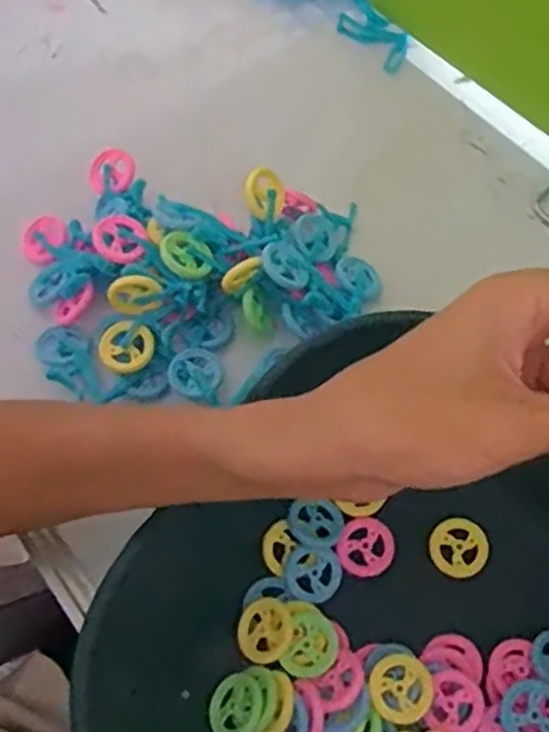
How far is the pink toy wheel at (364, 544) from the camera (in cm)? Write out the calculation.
Endpoints: (364, 517), (364, 579)
Physical span ≈ 3.2 cm
Span in pixels = 579 - 517 = 62 px
Focal length ≈ 760 px
Depth = focal length * physical span / span in pixels = 760 * 3.2 / 62 = 39.2 cm
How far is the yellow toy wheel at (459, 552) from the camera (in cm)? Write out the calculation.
Endpoints: (459, 516), (459, 579)
Physical span ≈ 3.3 cm
Span in pixels = 579 - 516 = 63 px
Depth = focal length * physical span / span in pixels = 760 * 3.3 / 63 = 39.8 cm
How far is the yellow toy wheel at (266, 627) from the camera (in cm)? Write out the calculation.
Endpoints: (265, 597), (265, 664)
Physical span ≈ 3.3 cm
Span in pixels = 664 - 597 = 67 px
Depth = focal length * physical span / span in pixels = 760 * 3.3 / 67 = 37.4 cm
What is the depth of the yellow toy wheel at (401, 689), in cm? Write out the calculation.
Endpoints: (401, 653), (401, 725)
Physical span ≈ 3.3 cm
Span in pixels = 725 - 653 = 72 px
Depth = focal length * physical span / span in pixels = 760 * 3.3 / 72 = 34.8 cm
